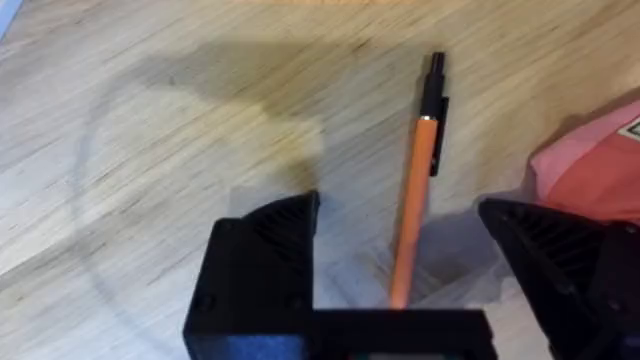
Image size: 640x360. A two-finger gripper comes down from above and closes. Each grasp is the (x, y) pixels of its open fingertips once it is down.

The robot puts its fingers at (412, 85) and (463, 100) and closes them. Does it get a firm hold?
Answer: No

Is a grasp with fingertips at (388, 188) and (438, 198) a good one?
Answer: Yes

